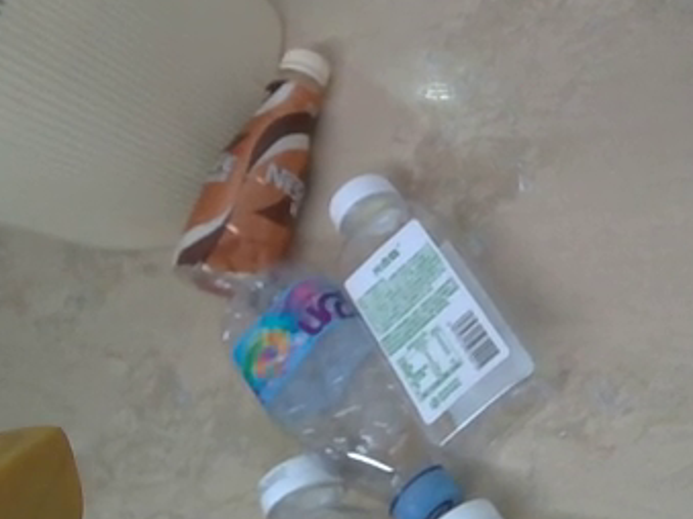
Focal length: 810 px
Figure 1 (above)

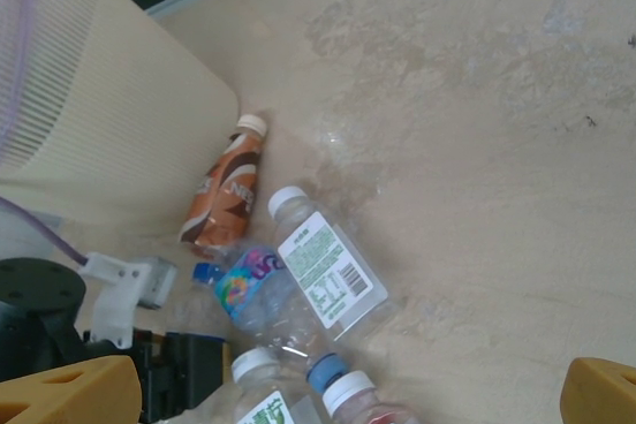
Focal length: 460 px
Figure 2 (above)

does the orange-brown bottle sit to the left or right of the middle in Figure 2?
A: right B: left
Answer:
B
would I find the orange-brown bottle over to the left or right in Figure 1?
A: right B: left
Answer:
B
